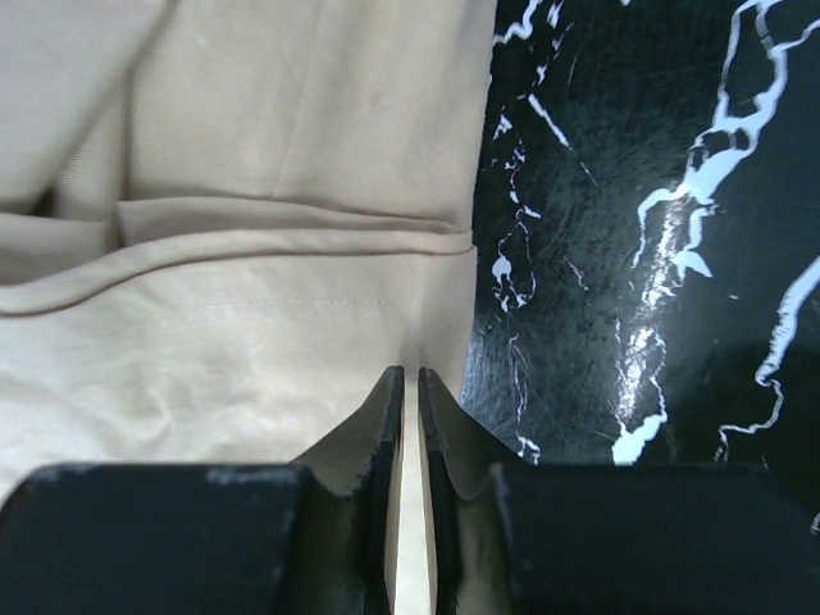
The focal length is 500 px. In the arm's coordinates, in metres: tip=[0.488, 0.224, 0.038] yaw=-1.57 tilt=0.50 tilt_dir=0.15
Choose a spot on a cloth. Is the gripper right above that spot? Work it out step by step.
Cloth: pixel (249, 169)
Where the gripper would land: (409, 378)
Error right in the picture ≈ -0.045 m
Error up in the picture ≈ 0.059 m
Picture right, in the arm's axes = (cos(yaw), sin(yaw)) = (cos(-1.57), sin(-1.57)) = (0.001, -1.000)
Picture up, in the arm's axes = (-sin(yaw), cos(yaw)) = (1.000, 0.001)
Move = error right × picture right + error up × picture up = -0.045 × (0.001, -1.000) + 0.059 × (1.000, 0.001) = (0.059, 0.045) m
Goal = tip + move = (0.488, 0.224) + (0.059, 0.045) = (0.547, 0.269) m
Length of the move = √(0.059² + 0.045²) = 0.074 m
Lined up (within 0.02 m)? 0.074 ≥ 0.02, so no
